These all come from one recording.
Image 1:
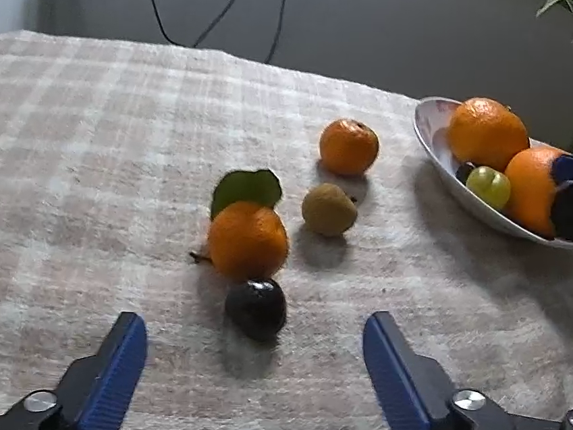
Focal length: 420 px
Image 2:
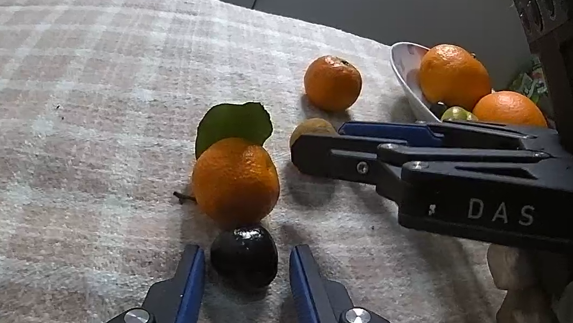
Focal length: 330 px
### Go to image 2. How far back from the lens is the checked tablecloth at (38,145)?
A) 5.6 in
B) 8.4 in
A

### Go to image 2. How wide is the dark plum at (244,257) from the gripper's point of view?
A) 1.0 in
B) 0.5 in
A

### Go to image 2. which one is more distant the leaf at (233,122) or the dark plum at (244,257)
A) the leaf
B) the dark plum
A

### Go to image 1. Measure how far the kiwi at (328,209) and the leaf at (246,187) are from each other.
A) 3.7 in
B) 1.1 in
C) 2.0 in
C

